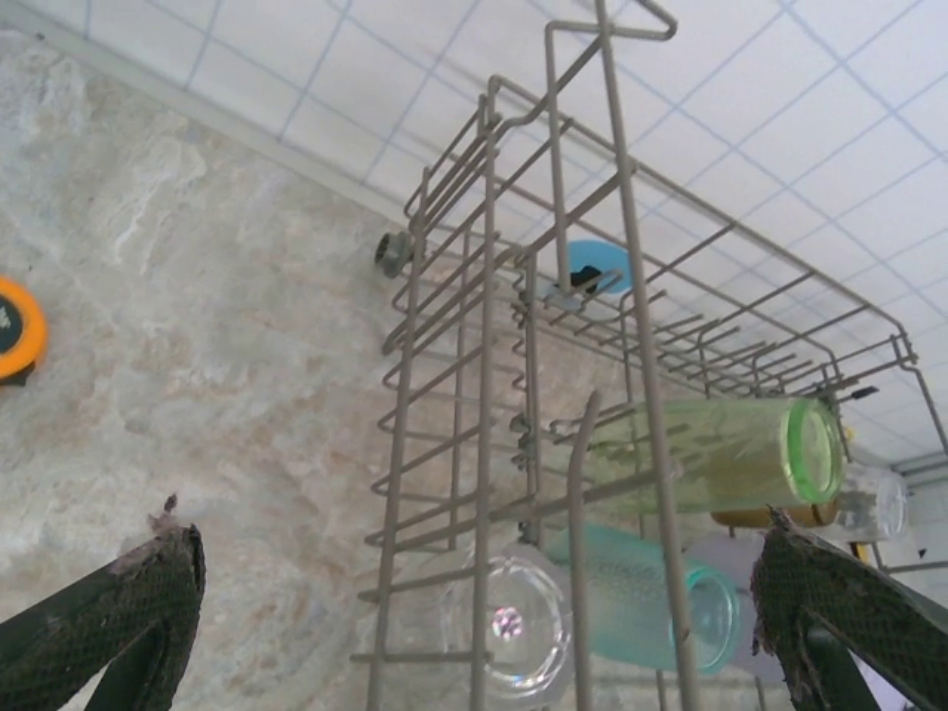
If I tell someone standing where the camera is to look right of the rack wheel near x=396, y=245 to find the tape measure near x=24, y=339, is that correct advice?
Answer:
no
If this photo were flipped top-to-bottom, would the rack wheel appear to the left or right of the tape measure?
Answer:
right
In a depth map from this camera where larger values mean farther, would the rack wheel have a smaller value than the tape measure?
Answer:
no
